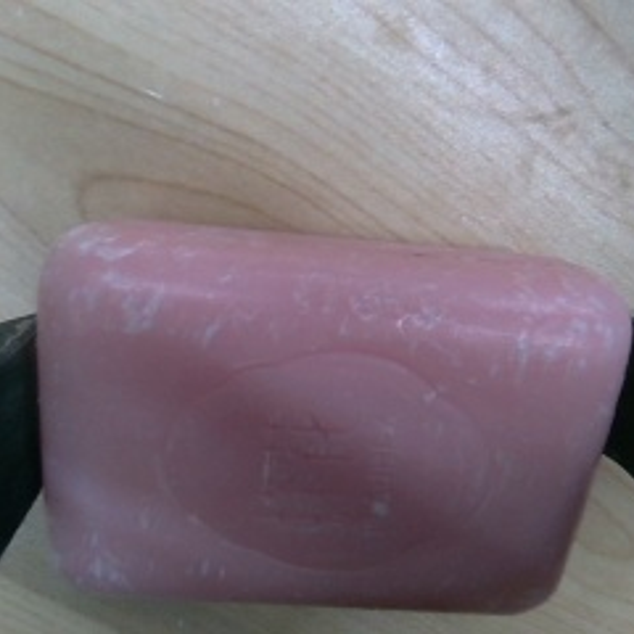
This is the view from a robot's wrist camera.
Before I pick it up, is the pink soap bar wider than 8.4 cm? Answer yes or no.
no

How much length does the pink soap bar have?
The maximum extent of the pink soap bar is roughly 6.8 cm.

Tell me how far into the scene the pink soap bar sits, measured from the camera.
Seen from the camera, the pink soap bar lies at a depth of 6.6 cm.

